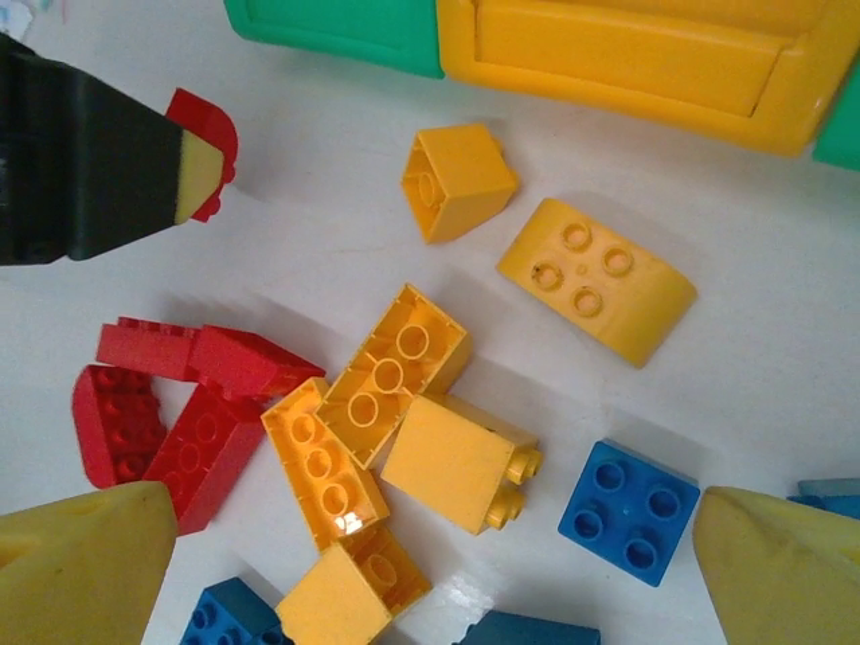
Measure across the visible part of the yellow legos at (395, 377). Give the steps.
Actual span ≈ 6.2 cm
Opposite edges: (346, 446), (444, 312)
Span in pixels = √((444 - 346)² + (446 - 312)²) = 166 px
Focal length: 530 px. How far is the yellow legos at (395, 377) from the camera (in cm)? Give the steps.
Depth = focal length × actual span / span in pixels = 530 × 6.2 / 166 = 19.8 cm
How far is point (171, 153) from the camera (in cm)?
18.4
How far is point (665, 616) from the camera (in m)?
0.165
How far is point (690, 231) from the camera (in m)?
0.178
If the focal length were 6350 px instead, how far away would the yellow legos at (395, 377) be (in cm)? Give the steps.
Depth = focal length × actual span / span in pixels = 6350 × 6.2 / 166 = 237.2 cm
